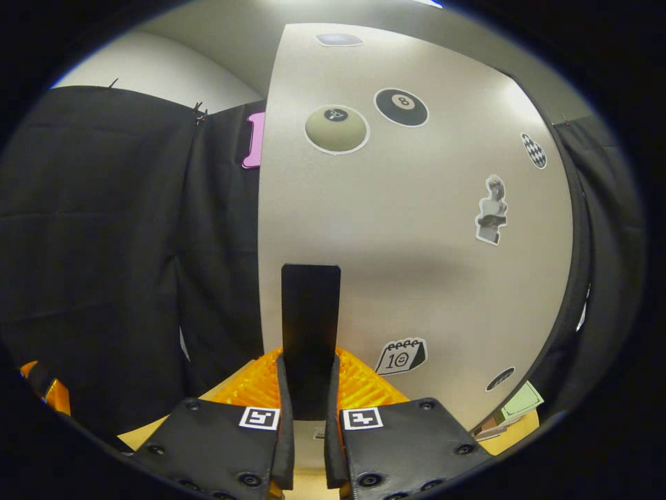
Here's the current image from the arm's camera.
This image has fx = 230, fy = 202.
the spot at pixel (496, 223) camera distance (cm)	16.7
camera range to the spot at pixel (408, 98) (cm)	16.6
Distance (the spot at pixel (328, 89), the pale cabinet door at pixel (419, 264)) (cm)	20.9
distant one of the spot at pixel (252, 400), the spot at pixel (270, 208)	spot at pixel (270, 208)
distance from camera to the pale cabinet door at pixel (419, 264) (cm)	16.8
